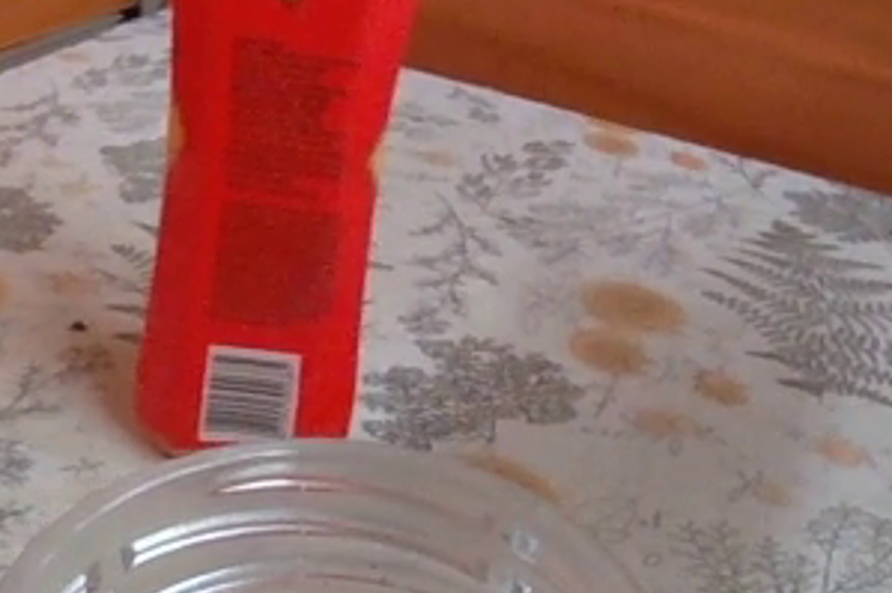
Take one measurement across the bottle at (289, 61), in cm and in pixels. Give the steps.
Real size ≈ 5.2 cm
Opposite edges: (174, 54), (397, 68)
Apparent size = √((397 − 174)² + (68 − 54)²) = 223 px
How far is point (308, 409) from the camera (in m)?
0.316
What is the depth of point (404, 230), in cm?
47.7
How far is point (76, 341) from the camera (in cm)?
37.9
